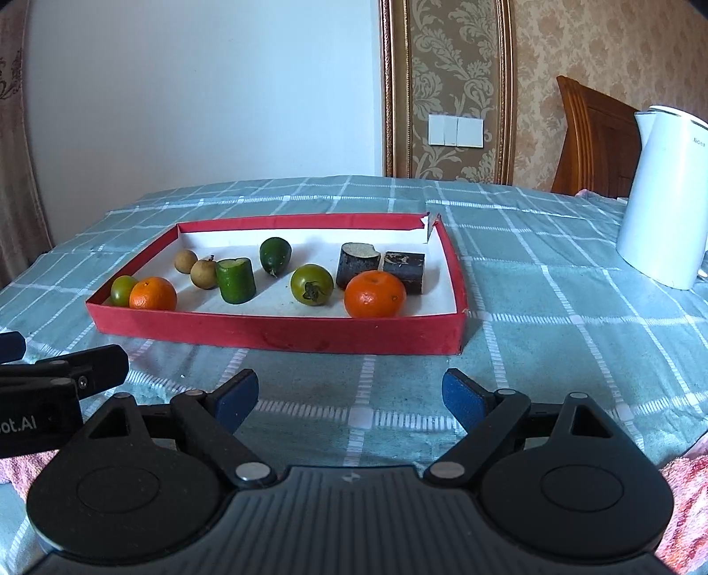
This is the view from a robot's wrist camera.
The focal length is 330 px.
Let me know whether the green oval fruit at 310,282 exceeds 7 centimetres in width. no
